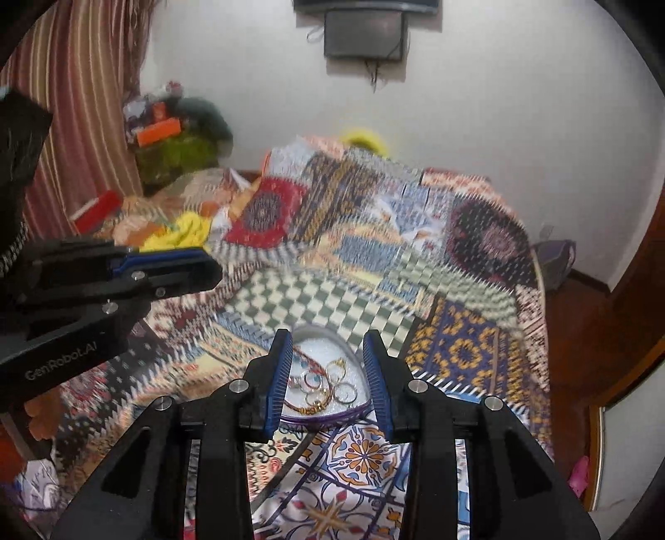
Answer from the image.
Tell me how far it is between the spot at pixel <396, 458> and the spot at pixel <254, 297>. [cm] Leave out the unit. -> 23.5
Tell me how far it is between the spot at pixel <216, 364> and the spot at pixel <483, 164>. [cm] Leave out the unit. -> 144.6
Tell me how far it is between the spot at pixel <252, 109> and the spot at pixel <364, 447>. [cm] Leave out the unit. -> 172.8
What's the z-distance of the spot at pixel <216, 364> from the camera? [cm] Leave out the unit. -> 24.1
Give the depth of the spot at pixel <252, 109> relative to the camera. [cm] Leave out the unit. -> 133.1
